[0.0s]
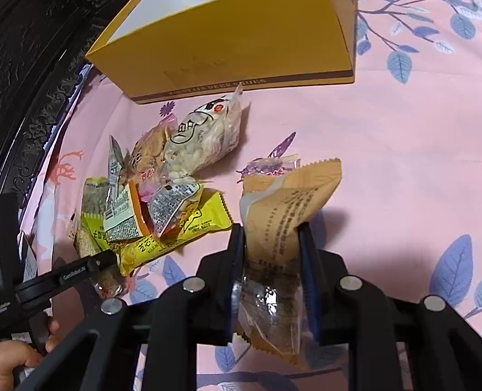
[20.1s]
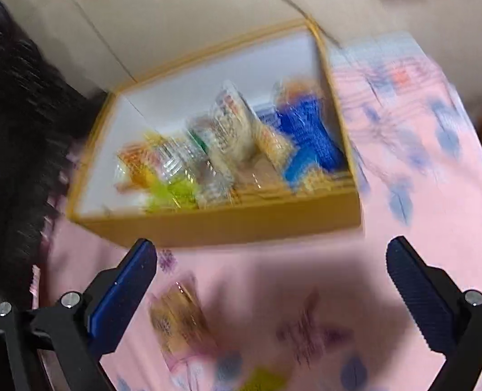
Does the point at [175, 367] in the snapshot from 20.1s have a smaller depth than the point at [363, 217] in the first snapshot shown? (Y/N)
N.
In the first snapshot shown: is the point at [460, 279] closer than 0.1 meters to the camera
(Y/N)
N.
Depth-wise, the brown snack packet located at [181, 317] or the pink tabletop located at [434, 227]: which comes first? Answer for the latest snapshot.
pink tabletop
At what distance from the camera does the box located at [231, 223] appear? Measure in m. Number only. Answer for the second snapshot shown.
0.244
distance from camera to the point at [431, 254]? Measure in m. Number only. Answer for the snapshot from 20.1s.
0.226
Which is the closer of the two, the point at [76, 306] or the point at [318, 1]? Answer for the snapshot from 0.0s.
point at [318, 1]
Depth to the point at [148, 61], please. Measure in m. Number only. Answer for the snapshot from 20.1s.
0.460
